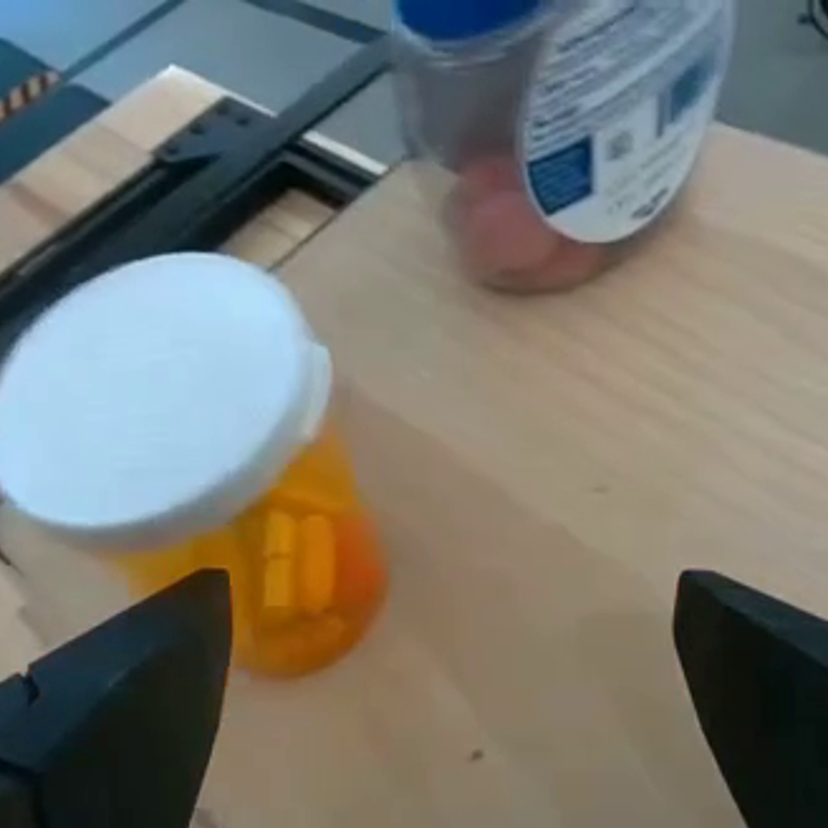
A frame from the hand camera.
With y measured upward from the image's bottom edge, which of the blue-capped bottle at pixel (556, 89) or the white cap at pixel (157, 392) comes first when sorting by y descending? the blue-capped bottle
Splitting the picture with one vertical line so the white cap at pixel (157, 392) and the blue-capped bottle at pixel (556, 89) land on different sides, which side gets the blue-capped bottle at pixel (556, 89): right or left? right
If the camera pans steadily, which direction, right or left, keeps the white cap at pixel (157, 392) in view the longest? left
